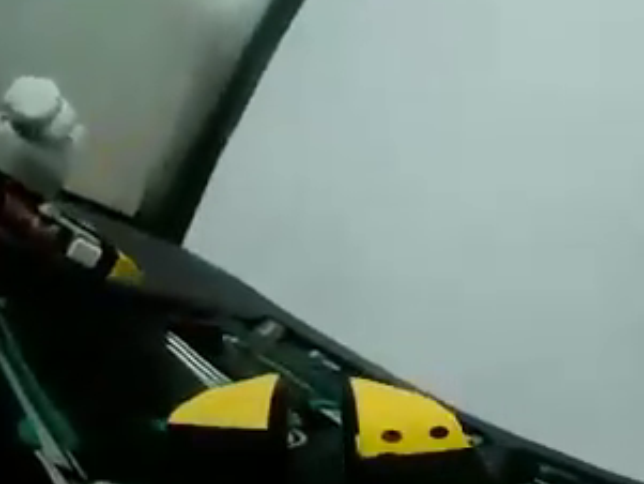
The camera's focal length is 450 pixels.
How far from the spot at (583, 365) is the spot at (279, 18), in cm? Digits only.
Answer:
93.5
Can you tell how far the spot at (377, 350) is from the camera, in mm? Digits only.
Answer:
680
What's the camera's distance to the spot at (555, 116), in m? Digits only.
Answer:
0.601
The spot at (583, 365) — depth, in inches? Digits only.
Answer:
20.2
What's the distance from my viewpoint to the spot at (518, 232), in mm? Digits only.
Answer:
603
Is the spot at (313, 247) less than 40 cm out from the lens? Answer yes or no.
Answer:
No
